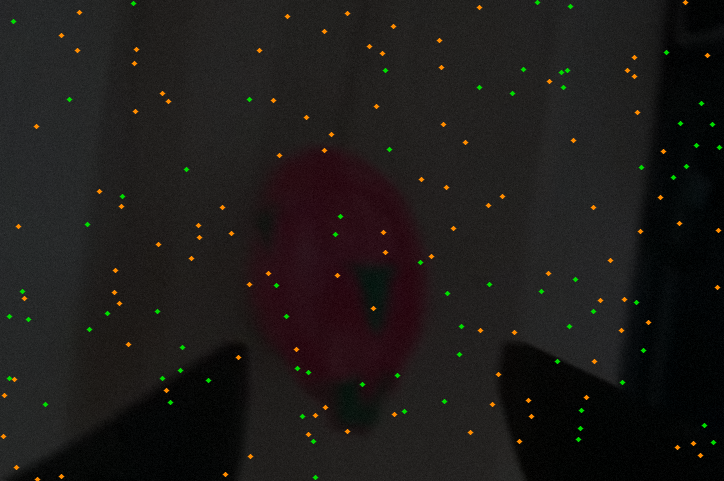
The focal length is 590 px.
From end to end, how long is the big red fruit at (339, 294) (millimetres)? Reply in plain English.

At its longest, the big red fruit at (339, 294) measures roughly 64 millimetres.

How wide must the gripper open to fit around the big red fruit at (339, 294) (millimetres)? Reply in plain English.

The real width of the big red fruit at (339, 294) is roughly 45 millimetres.

